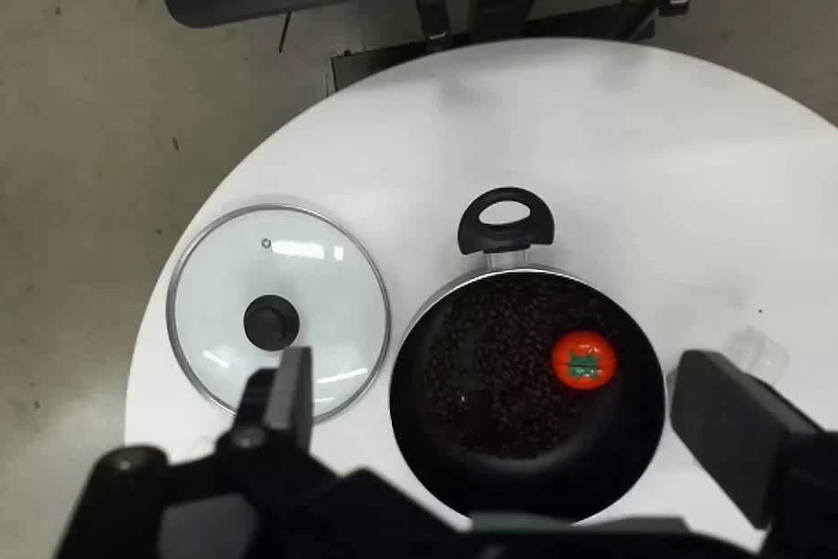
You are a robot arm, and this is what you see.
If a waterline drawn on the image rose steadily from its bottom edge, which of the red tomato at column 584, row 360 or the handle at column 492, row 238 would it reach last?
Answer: the handle
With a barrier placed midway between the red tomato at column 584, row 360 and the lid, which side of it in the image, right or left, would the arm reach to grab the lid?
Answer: left
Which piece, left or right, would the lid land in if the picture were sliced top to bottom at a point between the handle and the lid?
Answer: left
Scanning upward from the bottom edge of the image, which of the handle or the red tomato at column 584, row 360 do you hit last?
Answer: the handle
